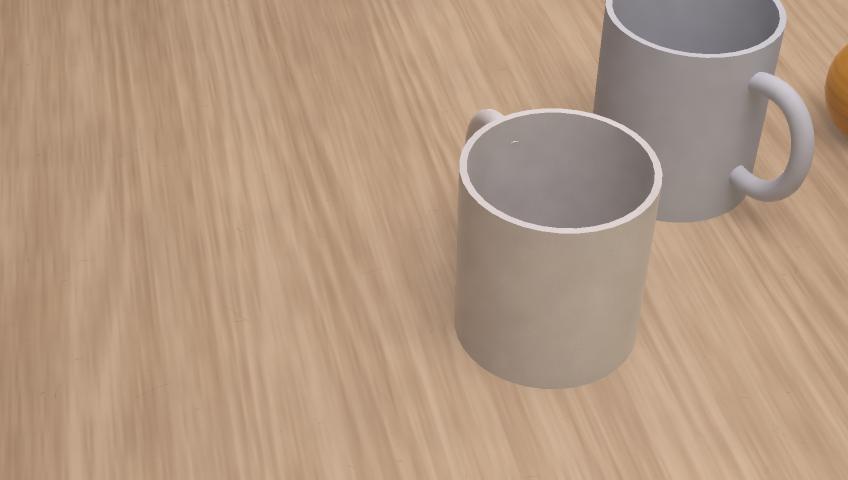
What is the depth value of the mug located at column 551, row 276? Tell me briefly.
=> The mug located at column 551, row 276 sits about 49.9 cm away.
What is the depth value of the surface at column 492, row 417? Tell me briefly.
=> The surface at column 492, row 417 sits about 52.9 cm away.
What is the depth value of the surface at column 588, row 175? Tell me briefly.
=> The surface at column 588, row 175 sits about 55.9 cm away.
